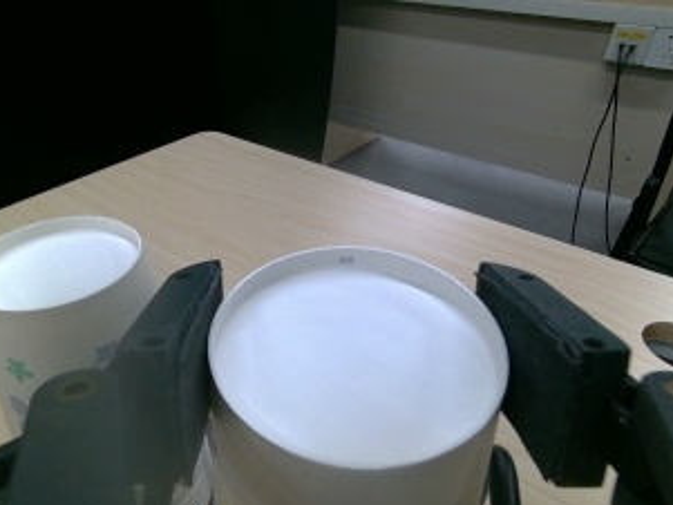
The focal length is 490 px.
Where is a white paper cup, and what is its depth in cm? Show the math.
Pixel: (356, 347)
Edge pixels: (217, 391), (504, 391)
Size in pixels = 504 - 217 = 287 px
Actual size ≈ 4.6 cm
Distance = focal length · actual size / size in pixels = 490 · 4.6 / 287 = 7.9 cm
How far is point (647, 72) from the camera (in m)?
1.152
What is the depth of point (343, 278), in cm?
10.4
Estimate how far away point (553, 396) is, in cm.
7.5
